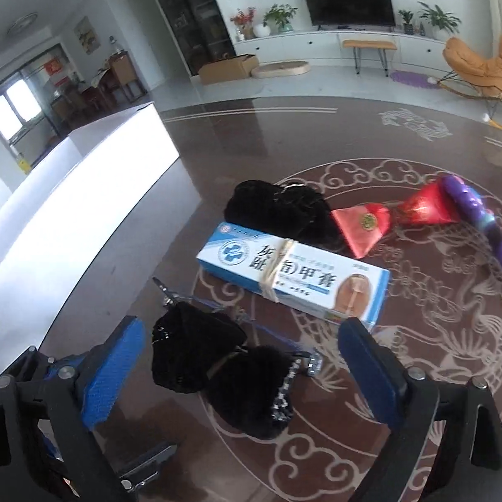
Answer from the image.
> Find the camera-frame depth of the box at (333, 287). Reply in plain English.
From where the picture was taken, the box at (333, 287) is about 160 mm away.
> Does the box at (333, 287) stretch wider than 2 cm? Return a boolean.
true
